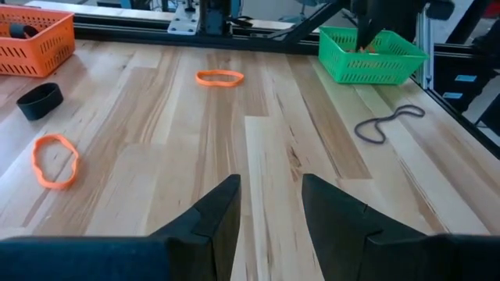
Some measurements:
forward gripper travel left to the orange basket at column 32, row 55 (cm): 23.4
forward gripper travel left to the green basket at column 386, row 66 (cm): 32.1
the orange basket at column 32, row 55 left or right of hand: left
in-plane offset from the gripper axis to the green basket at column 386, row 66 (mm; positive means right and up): [203, 33]
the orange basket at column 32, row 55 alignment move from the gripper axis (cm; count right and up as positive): [-28.5, 5.1]
